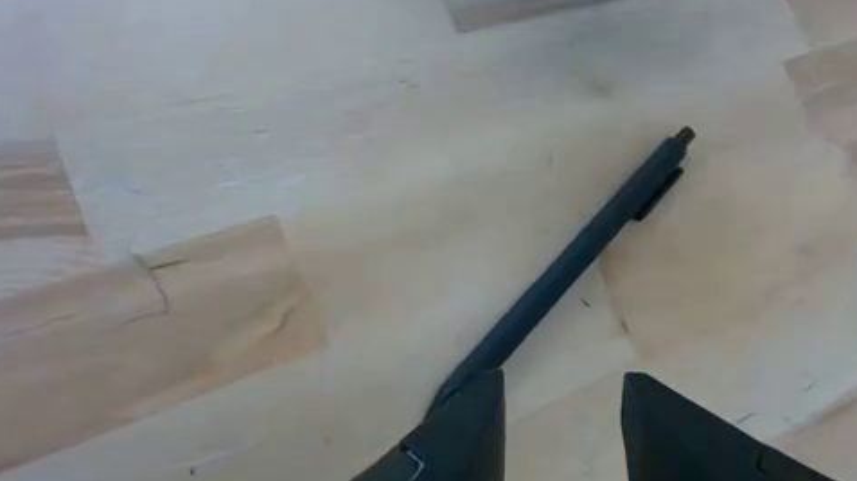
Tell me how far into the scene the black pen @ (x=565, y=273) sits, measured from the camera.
~19.8 cm

